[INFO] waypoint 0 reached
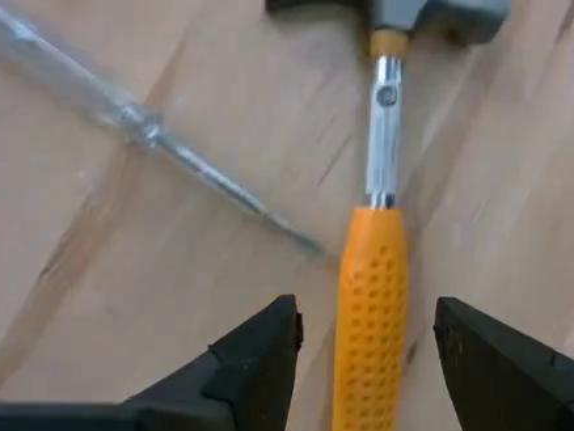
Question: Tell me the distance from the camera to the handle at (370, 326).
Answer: 12.9 cm

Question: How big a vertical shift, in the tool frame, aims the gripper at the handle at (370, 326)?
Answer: down 1.3 cm

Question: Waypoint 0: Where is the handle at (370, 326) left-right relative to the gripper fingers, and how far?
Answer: right 0.3 cm

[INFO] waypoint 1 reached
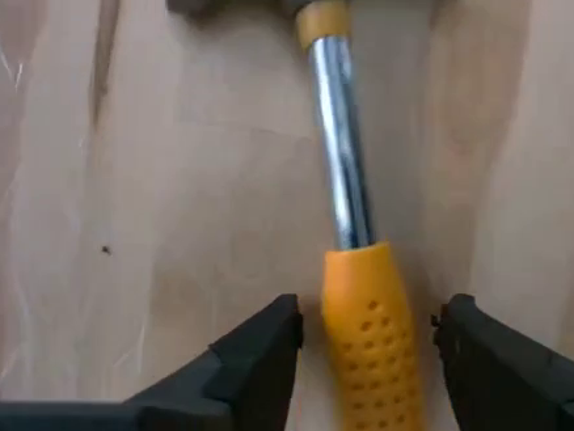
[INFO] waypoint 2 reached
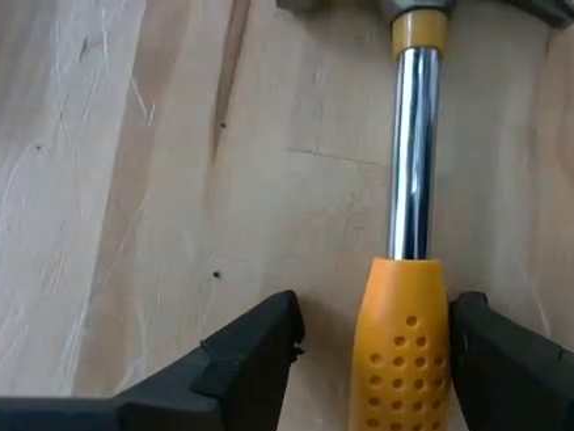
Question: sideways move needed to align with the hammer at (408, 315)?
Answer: right 0.7 cm

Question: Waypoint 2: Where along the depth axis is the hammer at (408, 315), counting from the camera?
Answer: 9.0 cm

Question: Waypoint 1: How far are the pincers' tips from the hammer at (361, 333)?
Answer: 1.3 cm

